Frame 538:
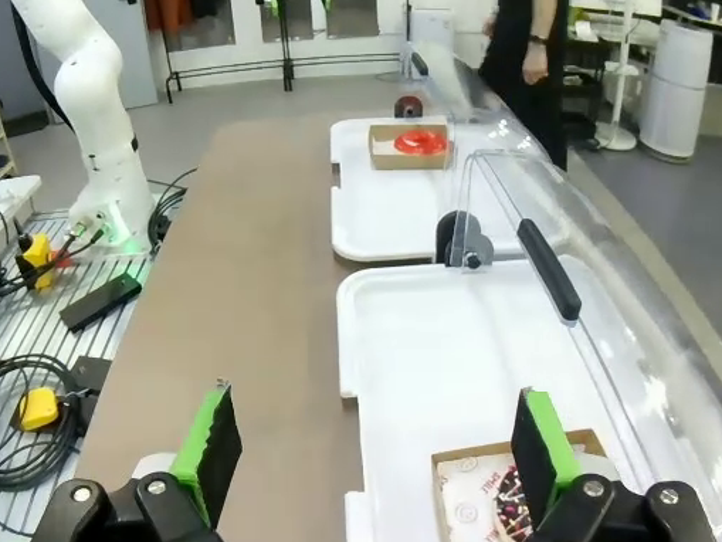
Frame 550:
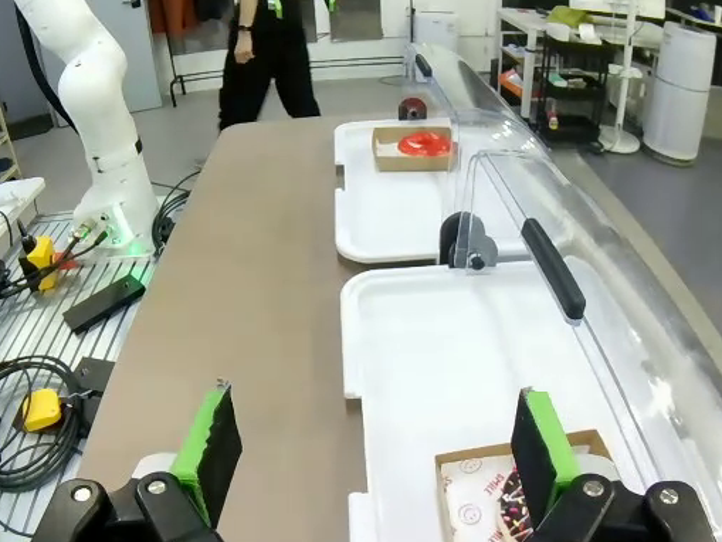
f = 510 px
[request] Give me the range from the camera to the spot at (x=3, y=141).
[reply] roughly 3014 mm
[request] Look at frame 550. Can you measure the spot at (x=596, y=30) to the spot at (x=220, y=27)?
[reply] roughly 2898 mm
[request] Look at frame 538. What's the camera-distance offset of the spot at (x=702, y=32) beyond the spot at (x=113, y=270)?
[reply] roughly 1399 mm
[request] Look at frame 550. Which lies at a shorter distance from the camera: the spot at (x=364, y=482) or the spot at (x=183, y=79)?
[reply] the spot at (x=364, y=482)
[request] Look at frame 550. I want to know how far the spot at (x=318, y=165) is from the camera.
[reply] roughly 887 mm
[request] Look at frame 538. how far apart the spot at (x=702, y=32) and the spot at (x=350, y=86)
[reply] roughly 2650 mm
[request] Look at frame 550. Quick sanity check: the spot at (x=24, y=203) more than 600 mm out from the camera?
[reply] yes
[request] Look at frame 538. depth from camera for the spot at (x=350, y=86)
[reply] roughly 3918 mm
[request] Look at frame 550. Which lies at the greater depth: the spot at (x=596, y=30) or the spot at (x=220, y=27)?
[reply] the spot at (x=220, y=27)
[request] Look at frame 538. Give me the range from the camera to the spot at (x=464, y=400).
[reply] roughly 463 mm
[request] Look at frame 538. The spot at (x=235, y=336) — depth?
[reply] roughly 556 mm
